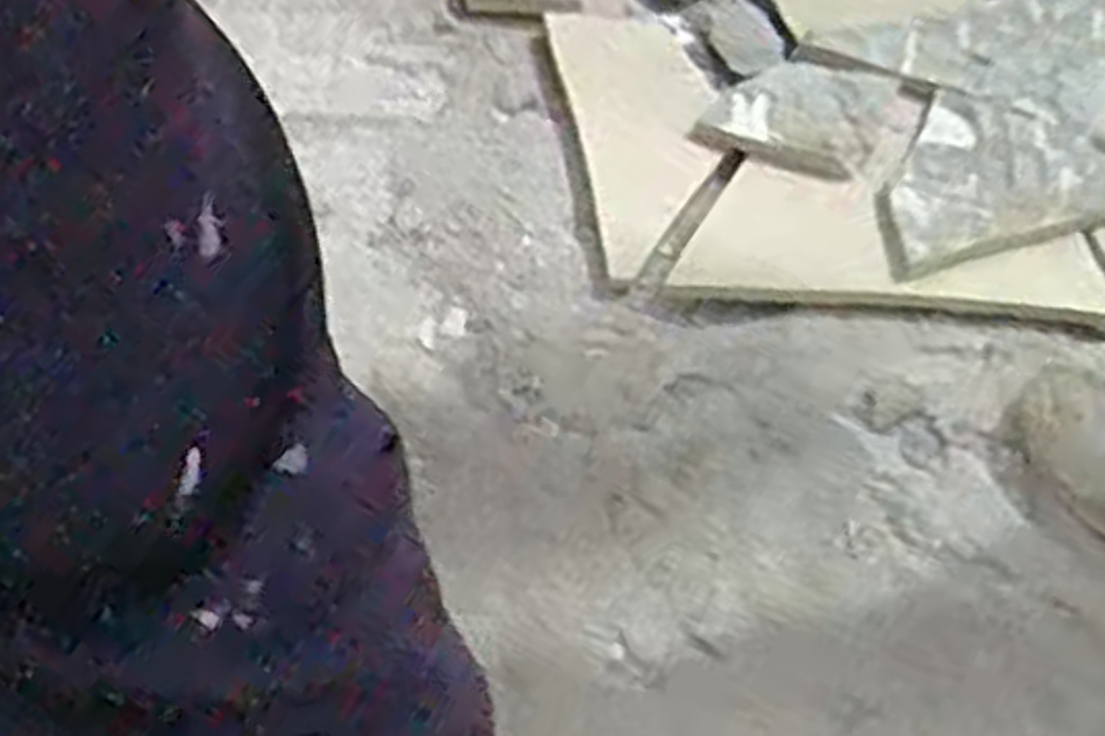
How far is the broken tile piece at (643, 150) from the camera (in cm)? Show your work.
Edges: (562, 12), (631, 282)
Actual size ≈ 12.9 cm
Size in pixels = sqrt((631 - 562)^2 + (282 - 12)^2) = 279 px
Focal length ≈ 1300 px
Distance = focal length * actual size / size in pixels = 1300 * 12.9 / 279 = 60.1 cm
